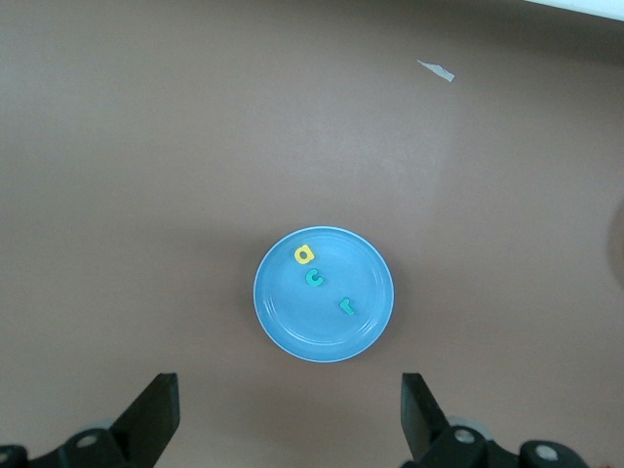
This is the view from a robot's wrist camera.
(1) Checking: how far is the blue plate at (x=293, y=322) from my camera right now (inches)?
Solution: 22.1 inches
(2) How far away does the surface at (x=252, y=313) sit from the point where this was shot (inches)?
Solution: 22.3 inches
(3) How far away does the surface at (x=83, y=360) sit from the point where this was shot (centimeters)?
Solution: 59.1 centimeters
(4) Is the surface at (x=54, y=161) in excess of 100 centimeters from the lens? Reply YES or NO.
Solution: NO
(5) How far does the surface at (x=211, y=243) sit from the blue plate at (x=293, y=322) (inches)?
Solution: 6.6 inches
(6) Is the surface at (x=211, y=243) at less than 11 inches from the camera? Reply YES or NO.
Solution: NO
